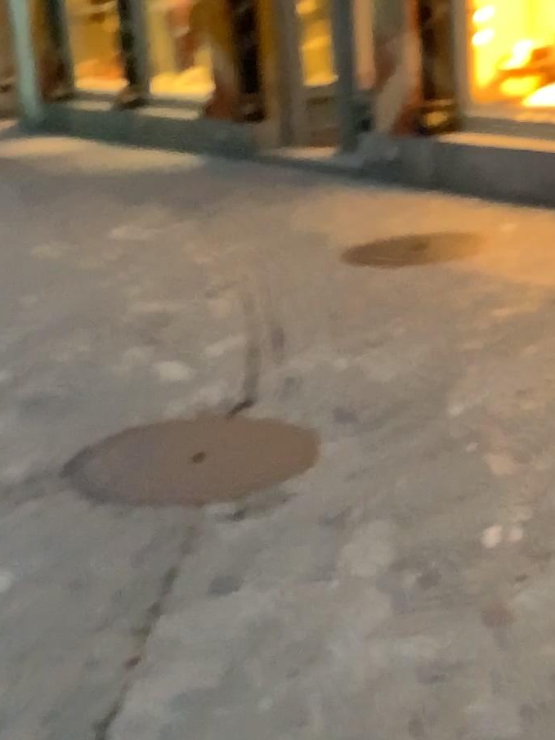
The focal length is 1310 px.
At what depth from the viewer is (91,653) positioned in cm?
267

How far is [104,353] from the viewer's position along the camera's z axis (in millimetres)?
4829

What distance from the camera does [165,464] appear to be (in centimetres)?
373

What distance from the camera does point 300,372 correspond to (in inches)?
176

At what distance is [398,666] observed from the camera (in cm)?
250

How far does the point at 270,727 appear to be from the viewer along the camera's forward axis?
2339mm

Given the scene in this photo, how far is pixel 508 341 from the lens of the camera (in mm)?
4515

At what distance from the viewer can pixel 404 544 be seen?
3050 millimetres
